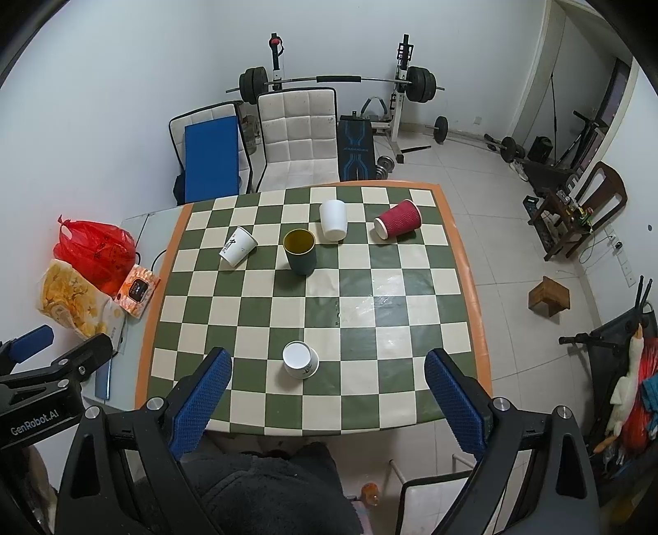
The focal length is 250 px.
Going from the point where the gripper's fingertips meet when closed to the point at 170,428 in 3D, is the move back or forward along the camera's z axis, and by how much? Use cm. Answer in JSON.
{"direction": "back", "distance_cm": 6.7}

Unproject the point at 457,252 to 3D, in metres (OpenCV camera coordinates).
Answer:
(0.416, -0.088, 0.723)

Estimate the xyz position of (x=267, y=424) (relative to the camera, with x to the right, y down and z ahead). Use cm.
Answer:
(-13.7, 33.7, 51.6)

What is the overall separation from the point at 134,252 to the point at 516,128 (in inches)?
163.37

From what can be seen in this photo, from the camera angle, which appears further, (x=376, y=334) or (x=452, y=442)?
(x=452, y=442)

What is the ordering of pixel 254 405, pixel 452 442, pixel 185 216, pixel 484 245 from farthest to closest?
pixel 484 245 > pixel 452 442 > pixel 185 216 > pixel 254 405

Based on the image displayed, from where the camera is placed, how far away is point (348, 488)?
3.473ft

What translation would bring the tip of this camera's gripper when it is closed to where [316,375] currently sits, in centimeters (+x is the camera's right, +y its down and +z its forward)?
(-2.1, 18.8, 44.1)

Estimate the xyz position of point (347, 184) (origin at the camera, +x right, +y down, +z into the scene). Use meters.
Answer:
(0.078, -0.340, 0.860)

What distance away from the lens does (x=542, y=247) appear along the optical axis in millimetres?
1828

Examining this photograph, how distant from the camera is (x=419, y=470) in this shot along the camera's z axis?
3.521 feet

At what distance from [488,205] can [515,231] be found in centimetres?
38.5

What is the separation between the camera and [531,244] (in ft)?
6.045

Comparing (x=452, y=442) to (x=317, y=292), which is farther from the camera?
(x=452, y=442)

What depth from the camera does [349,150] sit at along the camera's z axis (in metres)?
1.976

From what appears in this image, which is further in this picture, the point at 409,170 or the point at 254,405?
the point at 409,170

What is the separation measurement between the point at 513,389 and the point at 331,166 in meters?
1.930

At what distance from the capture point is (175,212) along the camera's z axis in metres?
0.829

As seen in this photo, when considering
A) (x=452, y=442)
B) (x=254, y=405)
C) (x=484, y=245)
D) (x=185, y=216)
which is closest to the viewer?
(x=254, y=405)

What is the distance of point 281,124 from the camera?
1.201 metres

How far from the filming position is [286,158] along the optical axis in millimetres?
1414

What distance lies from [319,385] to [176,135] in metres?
1.484

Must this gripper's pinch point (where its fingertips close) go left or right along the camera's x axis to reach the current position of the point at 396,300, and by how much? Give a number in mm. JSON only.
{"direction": "right", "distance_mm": 188}

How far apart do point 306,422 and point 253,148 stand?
2.437 meters

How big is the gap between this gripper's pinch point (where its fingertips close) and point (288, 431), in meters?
0.499

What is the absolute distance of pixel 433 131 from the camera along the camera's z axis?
2.570 metres

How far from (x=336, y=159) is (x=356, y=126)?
107.0 centimetres
